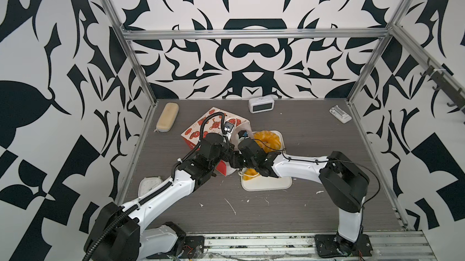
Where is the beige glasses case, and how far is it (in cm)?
(168, 116), 110.8 cm
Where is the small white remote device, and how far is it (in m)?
(342, 116), 1.135 m
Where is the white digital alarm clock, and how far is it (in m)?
(266, 104), 1.121 m
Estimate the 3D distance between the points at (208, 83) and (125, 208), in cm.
84.6
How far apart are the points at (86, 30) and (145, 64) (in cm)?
34.0
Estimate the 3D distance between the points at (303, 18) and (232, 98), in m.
0.578
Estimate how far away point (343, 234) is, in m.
0.638
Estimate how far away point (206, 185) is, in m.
0.617
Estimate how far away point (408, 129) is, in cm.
85.4
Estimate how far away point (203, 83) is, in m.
1.184
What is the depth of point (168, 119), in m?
1.094
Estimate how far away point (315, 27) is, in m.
0.951
